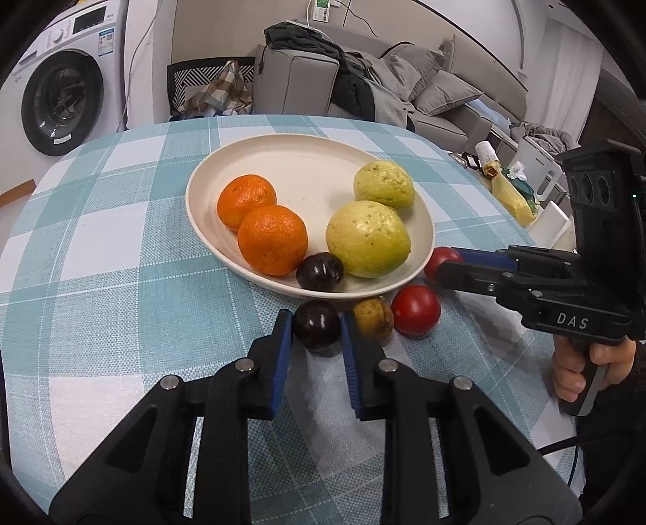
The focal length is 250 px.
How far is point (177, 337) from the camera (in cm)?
14.4
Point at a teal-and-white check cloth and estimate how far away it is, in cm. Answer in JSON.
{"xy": [115, 298], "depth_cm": 14.6}
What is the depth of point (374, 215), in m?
0.173
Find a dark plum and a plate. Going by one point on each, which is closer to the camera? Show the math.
Dark plum: at (319, 272), depth ≈ 16.6 cm
Plate: at (310, 172), depth ≈ 28.8 cm
Comparison: 16.6 < 28.8
Closer to the camera: dark plum
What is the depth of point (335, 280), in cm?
17.0
